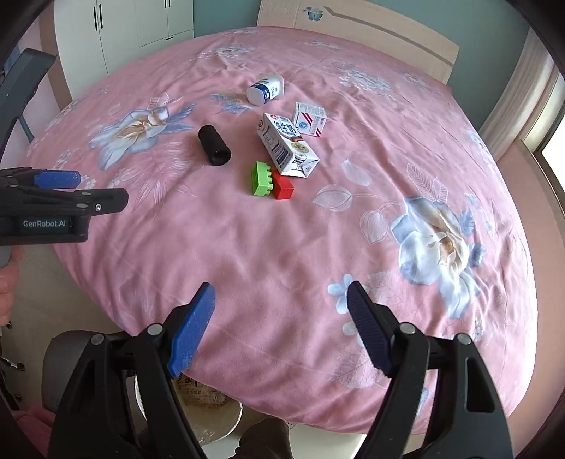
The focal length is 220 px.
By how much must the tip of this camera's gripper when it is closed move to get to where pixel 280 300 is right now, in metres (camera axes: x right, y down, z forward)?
(0.000, 0.034, 0.081)

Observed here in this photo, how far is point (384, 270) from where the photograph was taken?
9.32 inches

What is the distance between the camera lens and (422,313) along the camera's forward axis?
21.9 cm

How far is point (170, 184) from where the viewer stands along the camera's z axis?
271 millimetres

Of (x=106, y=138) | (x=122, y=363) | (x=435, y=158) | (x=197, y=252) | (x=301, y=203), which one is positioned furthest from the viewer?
(x=435, y=158)

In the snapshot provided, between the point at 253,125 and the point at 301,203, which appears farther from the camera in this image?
the point at 253,125

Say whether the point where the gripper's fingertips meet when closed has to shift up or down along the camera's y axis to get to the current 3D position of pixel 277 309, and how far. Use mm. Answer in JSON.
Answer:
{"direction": "down", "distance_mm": 41}

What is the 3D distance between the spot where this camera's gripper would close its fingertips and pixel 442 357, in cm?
9.7

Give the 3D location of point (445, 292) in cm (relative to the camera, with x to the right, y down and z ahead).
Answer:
(23.7, 8.8, 23.5)

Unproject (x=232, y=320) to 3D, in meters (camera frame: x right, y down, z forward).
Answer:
(-0.048, 0.090, 0.201)

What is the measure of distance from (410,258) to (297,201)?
17.3cm

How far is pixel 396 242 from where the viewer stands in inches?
10.21

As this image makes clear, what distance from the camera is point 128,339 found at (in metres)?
0.065

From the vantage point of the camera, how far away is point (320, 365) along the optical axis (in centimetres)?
18.4

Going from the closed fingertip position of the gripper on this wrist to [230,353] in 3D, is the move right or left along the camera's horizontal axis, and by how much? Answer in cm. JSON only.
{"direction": "left", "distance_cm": 5.2}

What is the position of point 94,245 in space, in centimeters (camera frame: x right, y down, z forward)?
(-25.7, 2.0, 21.6)

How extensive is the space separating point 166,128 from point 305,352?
0.430 metres

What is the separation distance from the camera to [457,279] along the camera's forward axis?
249 mm

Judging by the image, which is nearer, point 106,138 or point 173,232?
point 173,232

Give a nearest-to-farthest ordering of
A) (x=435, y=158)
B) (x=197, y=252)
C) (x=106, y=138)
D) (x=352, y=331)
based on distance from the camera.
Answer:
1. (x=352, y=331)
2. (x=197, y=252)
3. (x=106, y=138)
4. (x=435, y=158)

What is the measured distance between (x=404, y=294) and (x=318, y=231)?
135mm

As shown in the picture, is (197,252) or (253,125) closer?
(197,252)

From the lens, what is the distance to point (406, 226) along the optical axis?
0.277 m

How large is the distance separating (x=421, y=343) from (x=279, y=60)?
909mm

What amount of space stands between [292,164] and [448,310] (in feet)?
1.000

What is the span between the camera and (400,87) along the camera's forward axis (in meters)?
0.697

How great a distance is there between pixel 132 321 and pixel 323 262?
9.74 inches
